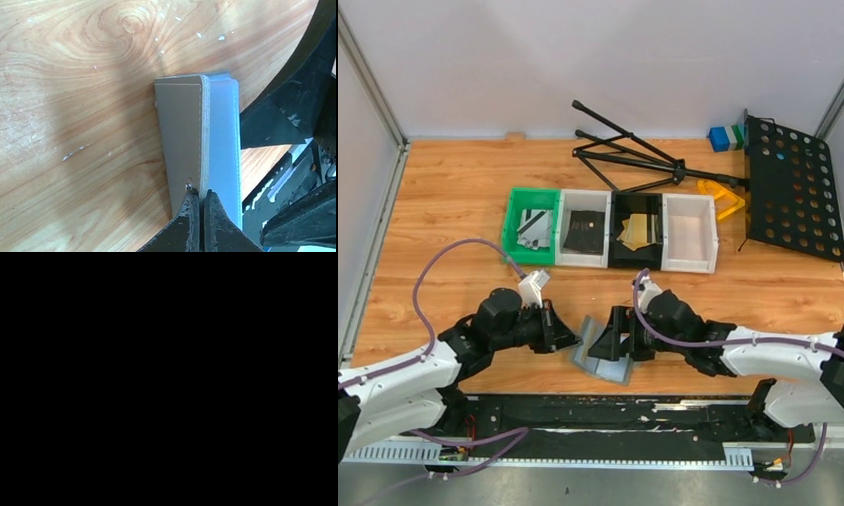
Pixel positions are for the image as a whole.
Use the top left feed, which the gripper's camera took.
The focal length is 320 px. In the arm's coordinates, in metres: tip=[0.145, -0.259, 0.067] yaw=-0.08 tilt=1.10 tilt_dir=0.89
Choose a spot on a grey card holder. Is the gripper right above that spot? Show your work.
Grey card holder: at (181, 128)
Going straight down, the gripper lands at: (126, 184)
Error right in the image ~ 0.013 m
Error up in the image ~ 0.033 m
Image right, in the arm's axes = (cos(yaw), sin(yaw)) = (cos(-0.08), sin(-0.08)) = (0.997, -0.080)
Image up, in the arm's axes = (-sin(yaw), cos(yaw)) = (0.080, 0.997)
Move = error right * image right + error up * image up = 0.013 * (0.997, -0.080) + 0.033 * (0.080, 0.997) = (0.016, 0.032) m
New position = tip + move = (0.145, -0.259) + (0.016, 0.032) = (0.161, -0.227) m
Distance to move = sqrt(0.016**2 + 0.032**2) = 0.036 m
Lined up (within 0.02 m)? 0.036 >= 0.02, so no
